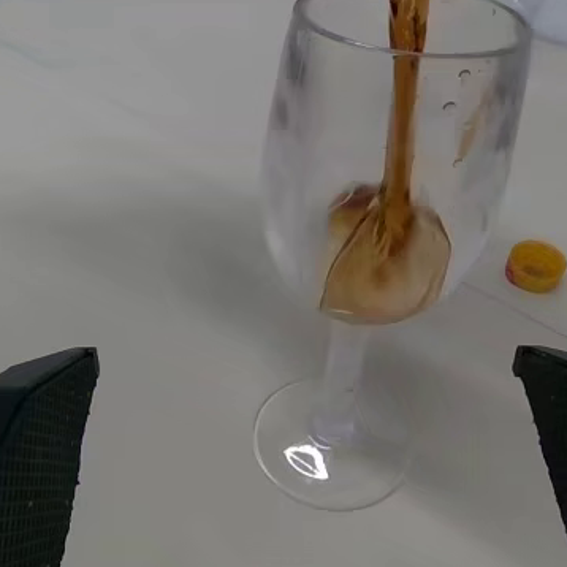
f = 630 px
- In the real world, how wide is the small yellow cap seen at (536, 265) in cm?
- 3.0 cm
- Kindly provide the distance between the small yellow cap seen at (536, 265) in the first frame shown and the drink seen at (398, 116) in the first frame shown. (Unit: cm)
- 23.9 cm
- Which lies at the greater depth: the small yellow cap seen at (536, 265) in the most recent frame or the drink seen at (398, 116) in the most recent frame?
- The small yellow cap
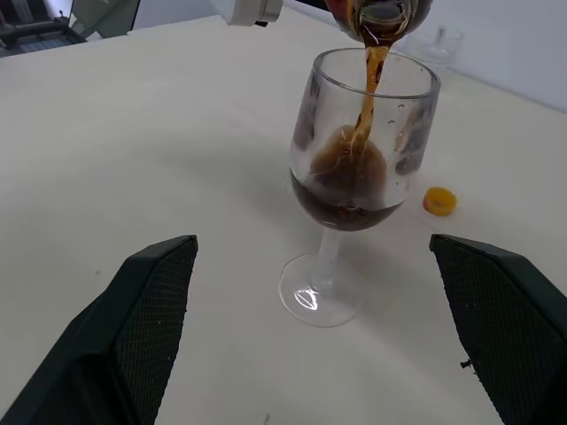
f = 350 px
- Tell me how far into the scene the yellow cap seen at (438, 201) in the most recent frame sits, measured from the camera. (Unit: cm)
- 34.8 cm
